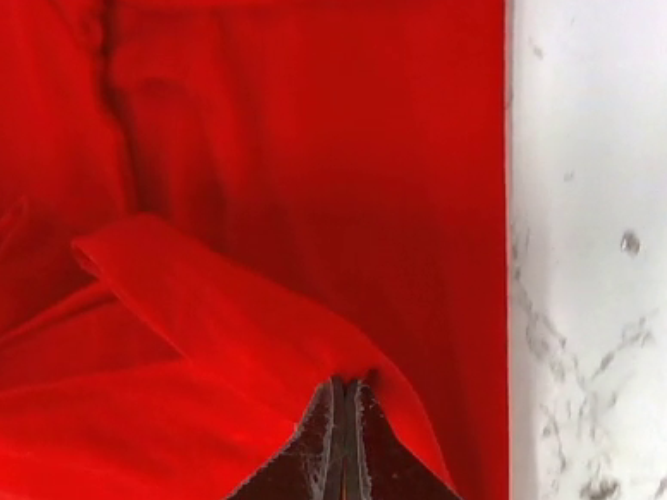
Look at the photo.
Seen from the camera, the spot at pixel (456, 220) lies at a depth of 21 centimeters.
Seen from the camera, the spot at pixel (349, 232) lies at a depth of 22 centimeters.
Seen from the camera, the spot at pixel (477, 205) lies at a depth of 21 centimeters.
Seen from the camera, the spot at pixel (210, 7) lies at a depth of 22 centimeters.
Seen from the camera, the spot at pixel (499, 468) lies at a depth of 22 centimeters.
